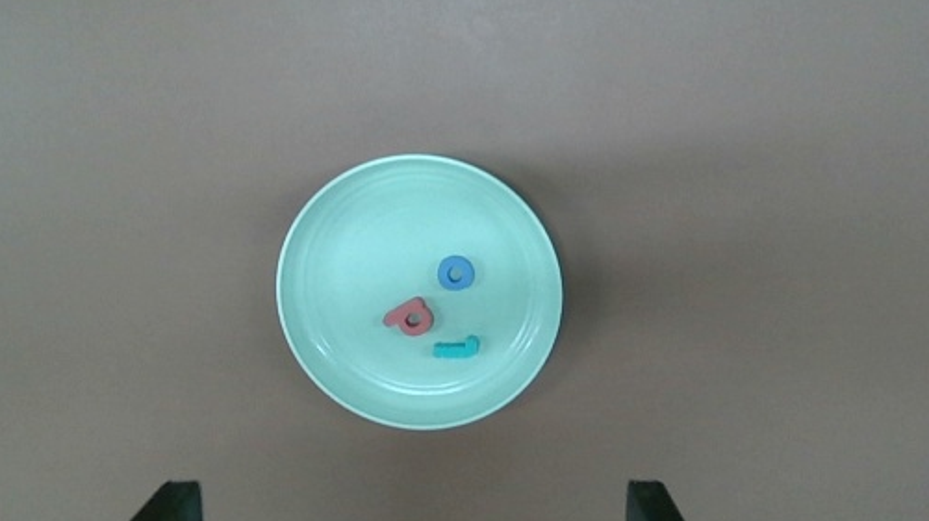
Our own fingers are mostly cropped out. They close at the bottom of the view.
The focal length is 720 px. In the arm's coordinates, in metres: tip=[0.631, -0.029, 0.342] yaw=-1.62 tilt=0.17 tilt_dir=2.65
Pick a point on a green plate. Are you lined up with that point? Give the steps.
Green plate: pixel (368, 245)
Going straight down, the gripper lands at: (482, 198)
Offset right in the image: about -0.081 m
Offset up in the image: about -0.035 m
Image right, in the arm's axes = (cos(yaw), sin(yaw)) = (cos(-1.62), sin(-1.62)) = (-0.049, -0.999)
Image up, in the arm's axes = (-sin(yaw), cos(yaw)) = (0.999, -0.049)
Move = offset right * image right + offset up * image up = -0.081 * (-0.049, -0.999) + (-0.035) * (0.999, -0.049) = (-0.031, 0.083) m
Target = tip + move = (0.631, -0.029) + (-0.031, 0.083) = (0.600, 0.054) m
Length of the move = sqrt((-0.031)^2 + 0.083^2) = 0.089 m
Lined up (within 0.02 m)? 0.089 >= 0.02, so no
